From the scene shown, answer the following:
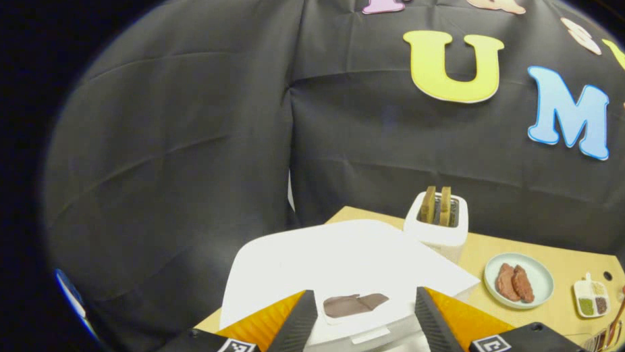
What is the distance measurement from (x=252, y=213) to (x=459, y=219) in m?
0.82

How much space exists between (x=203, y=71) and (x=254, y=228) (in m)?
0.80

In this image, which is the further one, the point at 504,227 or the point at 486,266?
the point at 504,227

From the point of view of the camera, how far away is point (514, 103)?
0.41 m

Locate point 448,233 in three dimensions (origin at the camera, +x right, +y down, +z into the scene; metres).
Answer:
(0.236, 0.112, 0.310)

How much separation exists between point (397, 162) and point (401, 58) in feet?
1.48

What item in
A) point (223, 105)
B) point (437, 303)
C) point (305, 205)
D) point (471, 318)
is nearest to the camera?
point (471, 318)

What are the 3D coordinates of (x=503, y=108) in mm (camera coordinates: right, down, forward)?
(571, -275, 447)

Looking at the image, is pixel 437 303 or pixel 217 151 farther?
pixel 217 151

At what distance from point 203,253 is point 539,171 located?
1309 mm

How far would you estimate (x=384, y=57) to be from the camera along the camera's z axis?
2.180 ft

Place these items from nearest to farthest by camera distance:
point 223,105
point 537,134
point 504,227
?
point 537,134 → point 504,227 → point 223,105

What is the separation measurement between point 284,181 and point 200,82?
0.64 meters

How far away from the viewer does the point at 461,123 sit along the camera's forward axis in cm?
55.6

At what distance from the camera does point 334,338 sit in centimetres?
10.4

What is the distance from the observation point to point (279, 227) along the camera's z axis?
1045 mm

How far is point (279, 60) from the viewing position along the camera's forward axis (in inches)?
34.40

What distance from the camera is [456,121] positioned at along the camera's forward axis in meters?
0.56

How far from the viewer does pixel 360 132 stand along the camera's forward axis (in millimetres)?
802

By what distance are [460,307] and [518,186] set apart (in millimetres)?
687

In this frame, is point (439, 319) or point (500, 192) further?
point (500, 192)

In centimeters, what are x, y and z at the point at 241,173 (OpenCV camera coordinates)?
(-29.9, -1.5, 87.5)

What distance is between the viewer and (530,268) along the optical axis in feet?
0.90
